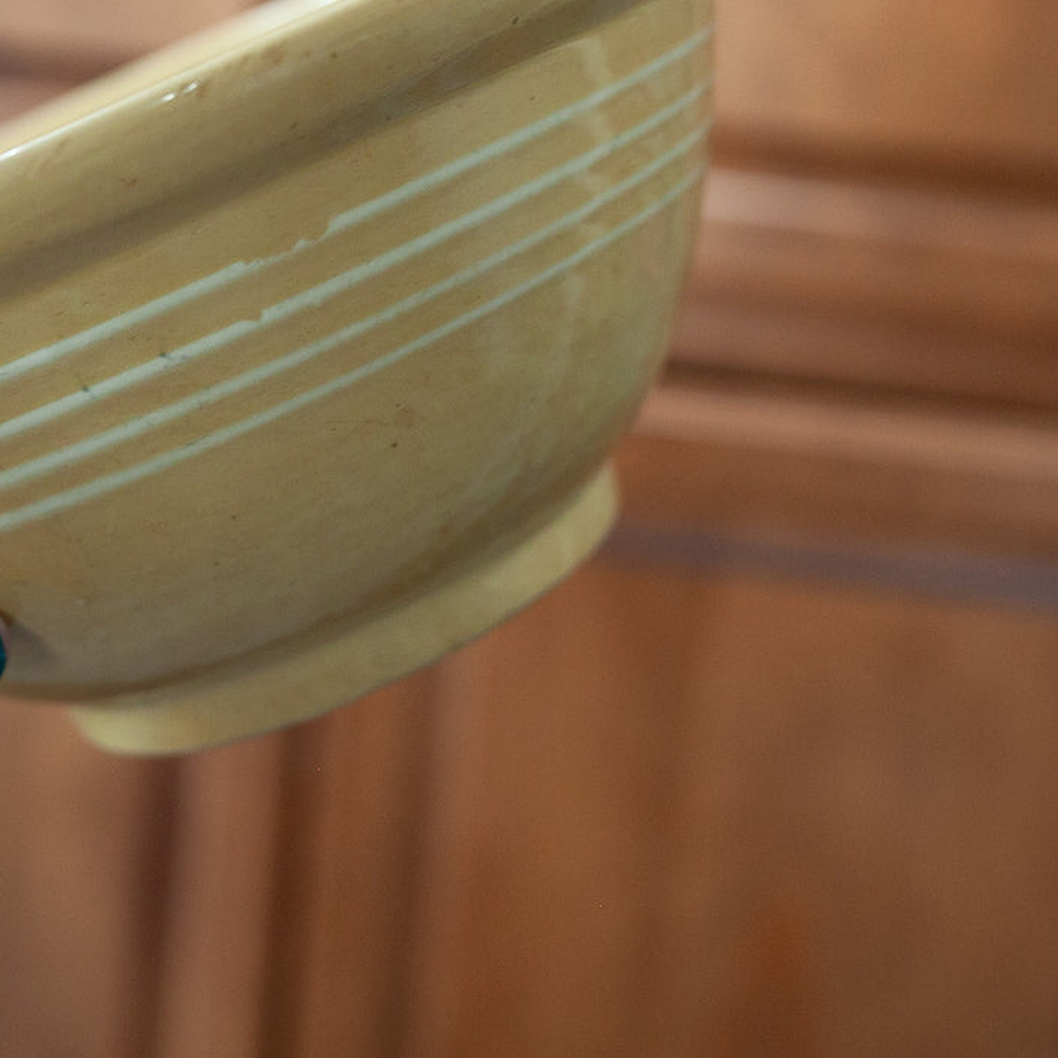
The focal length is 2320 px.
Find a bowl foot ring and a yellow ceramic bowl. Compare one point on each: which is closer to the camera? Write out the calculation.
Bowl foot ring: pixel (355, 646), depth ≈ 39.4 cm
Yellow ceramic bowl: pixel (248, 324), depth ≈ 33.7 cm
Compare the depths: 33.7 < 39.4
Closer: yellow ceramic bowl
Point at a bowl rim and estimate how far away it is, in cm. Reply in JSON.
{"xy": [201, 118], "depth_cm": 32.2}
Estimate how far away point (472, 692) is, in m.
0.726
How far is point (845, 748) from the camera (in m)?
0.703
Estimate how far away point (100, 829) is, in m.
0.785
